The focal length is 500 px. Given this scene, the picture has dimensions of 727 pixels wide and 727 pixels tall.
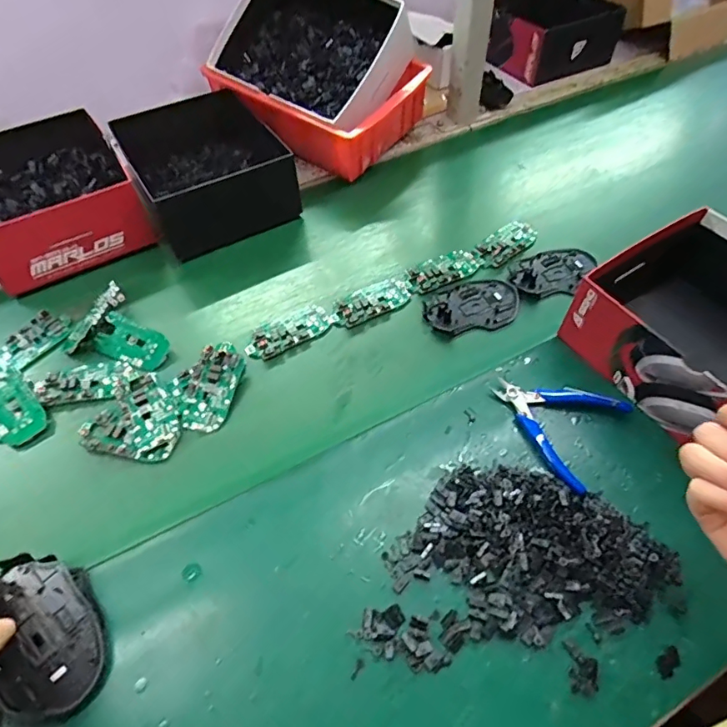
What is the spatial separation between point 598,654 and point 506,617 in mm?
71

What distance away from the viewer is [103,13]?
111.5 centimetres

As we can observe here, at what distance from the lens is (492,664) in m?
0.369

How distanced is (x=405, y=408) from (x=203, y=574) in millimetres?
235

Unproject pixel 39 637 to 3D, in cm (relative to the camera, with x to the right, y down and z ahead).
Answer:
(-24.0, 20.3, 36.8)

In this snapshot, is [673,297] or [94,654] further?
[673,297]

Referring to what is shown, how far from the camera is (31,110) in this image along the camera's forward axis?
123.2 cm

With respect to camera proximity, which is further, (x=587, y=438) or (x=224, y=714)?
(x=587, y=438)

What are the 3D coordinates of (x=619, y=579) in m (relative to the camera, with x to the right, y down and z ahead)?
(0.204, 0.173, 0.396)

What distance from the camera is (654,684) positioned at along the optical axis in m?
0.363

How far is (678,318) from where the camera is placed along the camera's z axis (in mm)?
568

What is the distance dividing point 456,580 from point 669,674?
16.3 centimetres

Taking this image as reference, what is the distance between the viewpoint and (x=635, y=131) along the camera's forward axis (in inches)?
33.83

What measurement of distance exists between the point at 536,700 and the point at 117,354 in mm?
508

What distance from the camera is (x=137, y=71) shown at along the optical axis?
1173mm

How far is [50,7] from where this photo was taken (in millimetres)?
1112

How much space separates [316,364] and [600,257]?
69.3 cm

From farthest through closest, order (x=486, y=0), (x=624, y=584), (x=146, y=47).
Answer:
(x=146, y=47) → (x=486, y=0) → (x=624, y=584)

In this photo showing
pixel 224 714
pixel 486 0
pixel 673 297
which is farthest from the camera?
pixel 486 0

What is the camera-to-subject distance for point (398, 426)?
48.8 cm

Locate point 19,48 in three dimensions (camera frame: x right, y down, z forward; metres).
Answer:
(-0.802, -0.734, 1.158)

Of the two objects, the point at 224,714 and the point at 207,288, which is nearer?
the point at 224,714
